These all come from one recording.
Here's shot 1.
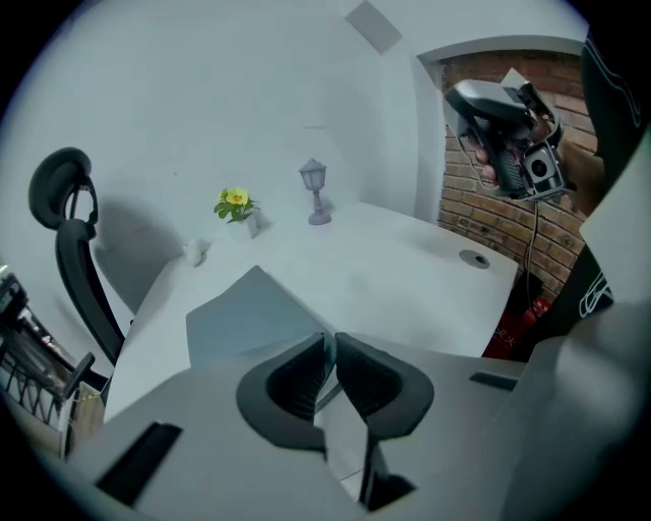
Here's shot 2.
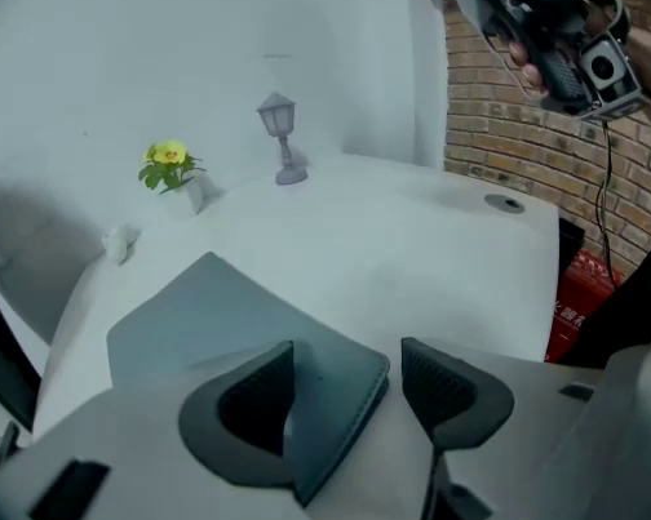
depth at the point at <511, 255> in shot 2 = 14.9 cm
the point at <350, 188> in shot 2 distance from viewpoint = 32.8 cm
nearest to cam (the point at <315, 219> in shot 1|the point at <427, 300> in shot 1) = The point at <427, 300> in shot 1
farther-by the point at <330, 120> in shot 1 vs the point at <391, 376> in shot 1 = 37.9 cm
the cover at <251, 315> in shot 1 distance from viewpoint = 17.9 cm
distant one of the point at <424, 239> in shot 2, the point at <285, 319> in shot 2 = The point at <424, 239> in shot 2
